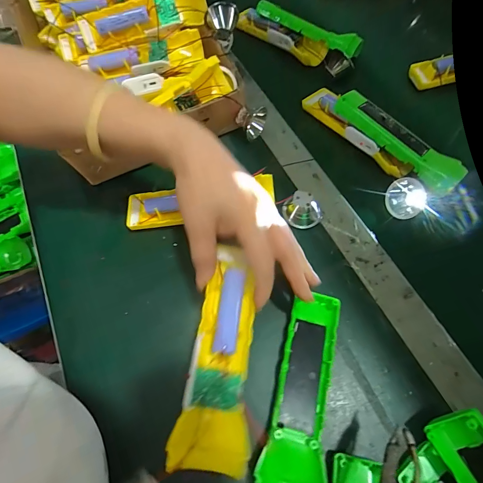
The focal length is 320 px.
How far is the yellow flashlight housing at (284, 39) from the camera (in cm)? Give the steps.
Opposite edges: (238, 16), (324, 58)
Physical size: about 14.7 cm
Apparent size = sqrt((324 - 238)^2 + (58 - 16)^2) = 96 px
Depth = focal length * physical size / apparent size = 320 * 14.7 / 96 = 49.0 cm
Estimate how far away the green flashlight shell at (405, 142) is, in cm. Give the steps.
Opposite edges: (336, 102), (458, 184)
Physical size: about 17.1 cm
Apparent size = sqrt((458 - 336)^2 + (184 - 102)^2) = 147 px
Depth = focal length * physical size / apparent size = 320 * 17.1 / 147 = 37.2 cm
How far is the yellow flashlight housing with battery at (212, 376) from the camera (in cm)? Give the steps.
Opposite edges: (228, 245), (207, 472)
Physical size: about 17.3 cm
Apparent size = sqrt((228 - 207)^2 + (472 - 245)^2) = 228 px
Depth = focal length * physical size / apparent size = 320 * 17.3 / 228 = 24.3 cm
